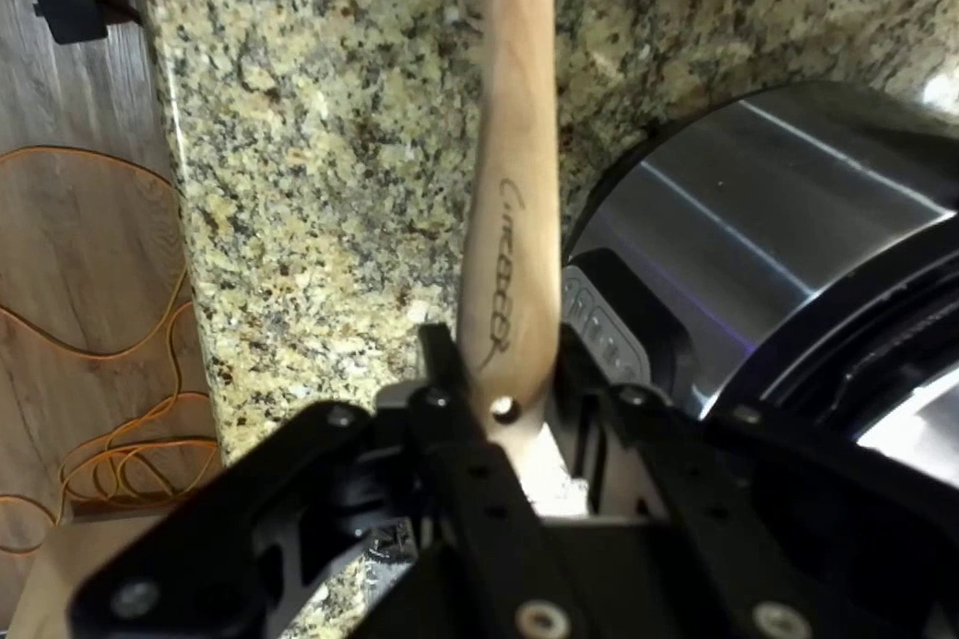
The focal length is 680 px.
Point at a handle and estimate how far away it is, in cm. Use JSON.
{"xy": [508, 308], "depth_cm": 14.9}
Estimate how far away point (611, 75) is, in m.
0.363
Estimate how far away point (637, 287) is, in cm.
30.3
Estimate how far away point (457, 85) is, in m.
0.356
